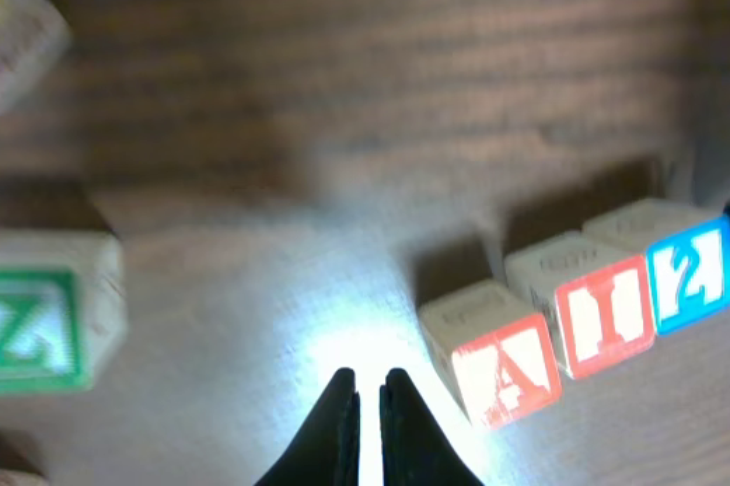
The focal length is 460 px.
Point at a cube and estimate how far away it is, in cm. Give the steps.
Pixel: (485, 334)
Edge pixels: (466, 288), (521, 416)
Size in the image = √((521 - 466)² + (416 - 288)²) = 139 px
Actual size ≈ 4.1 cm
Distance = focal length · actual size / size in the image = 460 · 4.1 / 139 = 13.6 cm
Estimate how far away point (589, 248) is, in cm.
14.3
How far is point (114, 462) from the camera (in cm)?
14.2
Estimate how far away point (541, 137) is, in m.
0.147
